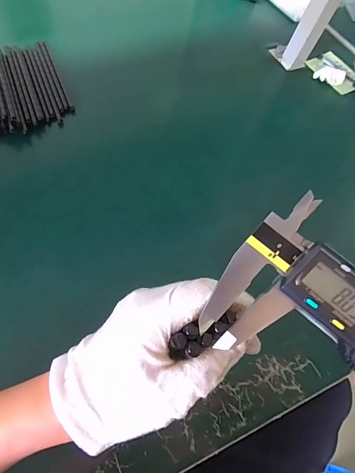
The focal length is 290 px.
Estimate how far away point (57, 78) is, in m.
0.481
